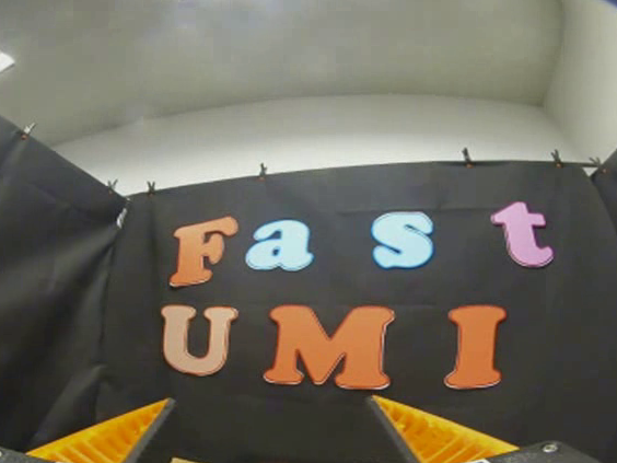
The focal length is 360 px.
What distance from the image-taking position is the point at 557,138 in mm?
2510

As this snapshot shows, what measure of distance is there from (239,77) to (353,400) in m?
2.744

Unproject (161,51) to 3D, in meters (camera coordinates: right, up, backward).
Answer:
(-1.079, 1.661, -2.300)

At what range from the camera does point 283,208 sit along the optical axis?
1270 mm

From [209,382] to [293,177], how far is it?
0.887 metres

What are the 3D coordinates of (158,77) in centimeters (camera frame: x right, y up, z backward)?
(-118.0, 151.2, -252.2)

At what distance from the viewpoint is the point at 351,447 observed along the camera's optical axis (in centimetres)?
85.8

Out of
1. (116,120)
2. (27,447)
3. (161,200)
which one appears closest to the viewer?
(27,447)

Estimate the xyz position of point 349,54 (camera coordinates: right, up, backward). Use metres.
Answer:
(0.349, 1.613, -2.491)

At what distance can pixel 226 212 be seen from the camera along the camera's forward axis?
51.97 inches

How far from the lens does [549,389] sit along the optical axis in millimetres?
803

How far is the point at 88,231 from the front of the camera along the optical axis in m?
1.261

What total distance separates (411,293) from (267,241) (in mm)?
520

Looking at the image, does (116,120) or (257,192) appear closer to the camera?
(257,192)

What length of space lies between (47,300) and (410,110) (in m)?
2.841

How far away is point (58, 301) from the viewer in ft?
3.431

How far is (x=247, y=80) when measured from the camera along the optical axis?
2691 mm

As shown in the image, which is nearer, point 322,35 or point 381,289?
point 381,289

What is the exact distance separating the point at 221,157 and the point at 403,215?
1.892m

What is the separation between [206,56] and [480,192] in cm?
233.8

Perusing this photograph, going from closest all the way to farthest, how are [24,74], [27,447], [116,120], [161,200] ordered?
1. [27,447]
2. [161,200]
3. [24,74]
4. [116,120]

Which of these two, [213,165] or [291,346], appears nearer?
[291,346]

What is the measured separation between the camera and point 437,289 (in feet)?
3.347
